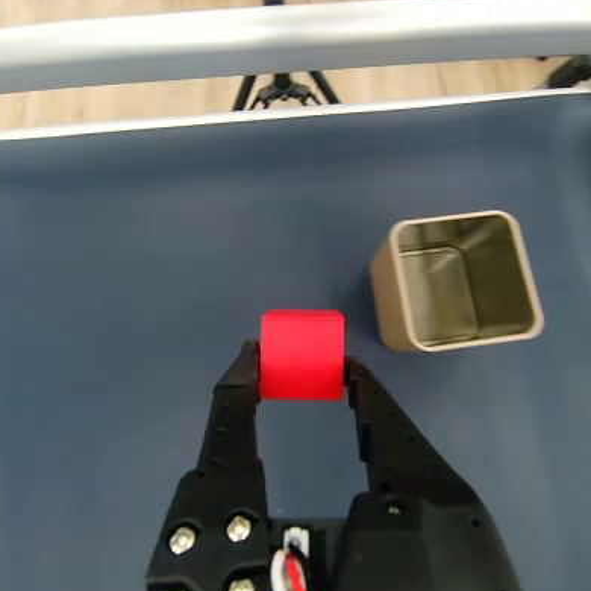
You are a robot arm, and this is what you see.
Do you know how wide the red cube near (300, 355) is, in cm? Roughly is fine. About 3 centimeters, judging by the image.
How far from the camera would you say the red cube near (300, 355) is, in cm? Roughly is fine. It's roughly 14 centimeters from the lens.
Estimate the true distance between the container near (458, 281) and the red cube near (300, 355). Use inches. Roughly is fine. Around 7 inches.
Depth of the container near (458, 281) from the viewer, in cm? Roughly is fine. Approximately 29 centimeters.
